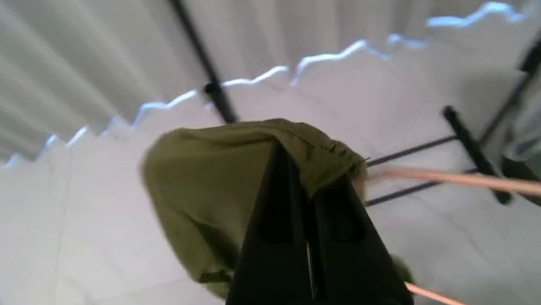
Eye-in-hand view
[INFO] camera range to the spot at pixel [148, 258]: 1.2m
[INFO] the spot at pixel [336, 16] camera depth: 1.3m
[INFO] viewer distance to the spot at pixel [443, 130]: 1.2m
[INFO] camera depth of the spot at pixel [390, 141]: 1.3m
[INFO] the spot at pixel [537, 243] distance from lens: 1.0m
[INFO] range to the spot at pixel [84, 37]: 1.2m
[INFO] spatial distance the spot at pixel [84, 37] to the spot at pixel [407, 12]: 1.3m
